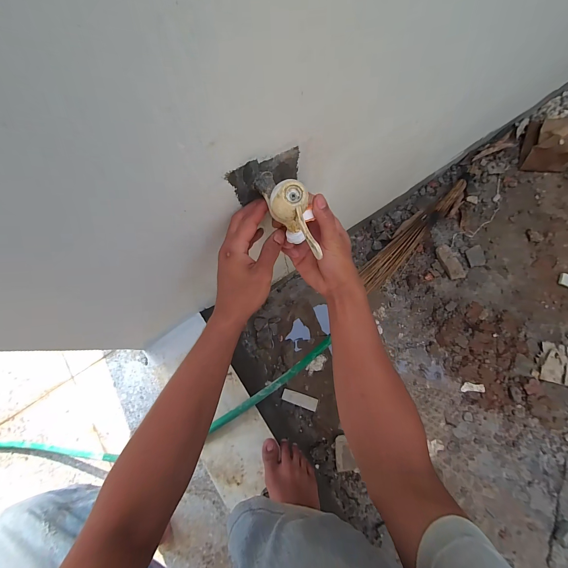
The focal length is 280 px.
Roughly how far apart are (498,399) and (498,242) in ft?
1.450

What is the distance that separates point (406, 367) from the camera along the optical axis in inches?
31.32

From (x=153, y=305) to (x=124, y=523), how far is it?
0.381 m

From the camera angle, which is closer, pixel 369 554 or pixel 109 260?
pixel 369 554

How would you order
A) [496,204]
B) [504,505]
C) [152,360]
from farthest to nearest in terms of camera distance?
[496,204]
[504,505]
[152,360]

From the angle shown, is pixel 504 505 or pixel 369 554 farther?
pixel 504 505

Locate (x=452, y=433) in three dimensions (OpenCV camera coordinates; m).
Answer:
(0.459, 0.406, 0.758)

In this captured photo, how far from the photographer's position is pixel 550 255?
31.85 inches

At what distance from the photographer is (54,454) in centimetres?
82.5

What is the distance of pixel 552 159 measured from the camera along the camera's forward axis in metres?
0.832

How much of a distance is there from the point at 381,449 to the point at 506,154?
99.7cm

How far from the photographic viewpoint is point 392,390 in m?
0.361

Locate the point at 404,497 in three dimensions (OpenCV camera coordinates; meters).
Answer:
(0.135, 0.238, 0.312)

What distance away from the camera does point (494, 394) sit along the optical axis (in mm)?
755

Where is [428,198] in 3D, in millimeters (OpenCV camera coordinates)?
(448, -266, 864)

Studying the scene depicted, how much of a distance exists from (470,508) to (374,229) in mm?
786

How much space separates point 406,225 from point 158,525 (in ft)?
2.781

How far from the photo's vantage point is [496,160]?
2.882 ft

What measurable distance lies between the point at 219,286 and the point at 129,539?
264 mm

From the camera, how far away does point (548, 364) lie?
2.447 feet

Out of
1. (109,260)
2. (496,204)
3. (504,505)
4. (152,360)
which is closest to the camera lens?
(109,260)

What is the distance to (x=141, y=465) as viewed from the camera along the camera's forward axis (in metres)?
0.296
